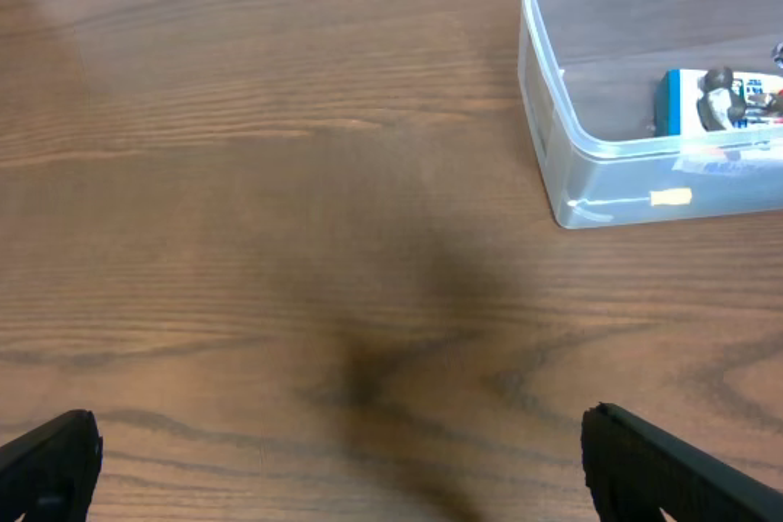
forward fingertip travel left to the container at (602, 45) (cm): 35.0
finger alignment to the container (cm): right: 20.1; up: 6.2
